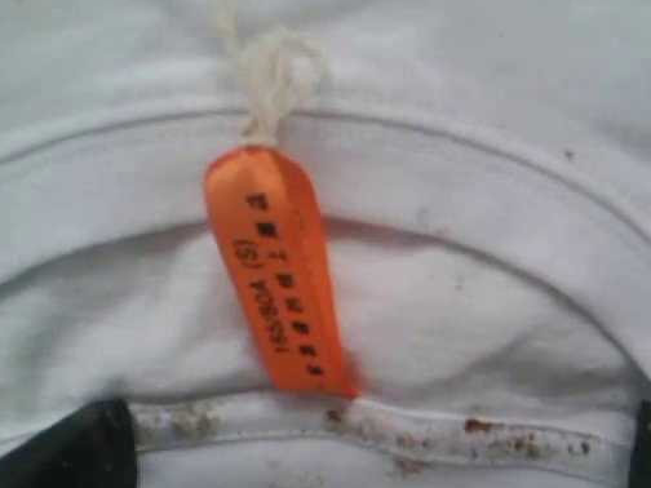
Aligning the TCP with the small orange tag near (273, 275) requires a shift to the left.
